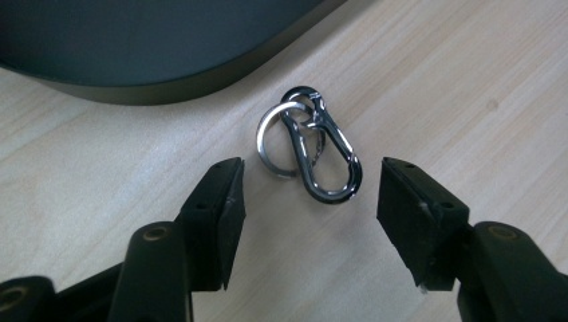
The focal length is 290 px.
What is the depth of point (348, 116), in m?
0.127
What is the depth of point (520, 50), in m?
0.142
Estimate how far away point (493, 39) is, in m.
0.139
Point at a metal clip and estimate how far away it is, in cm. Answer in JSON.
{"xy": [320, 124], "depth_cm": 11.7}
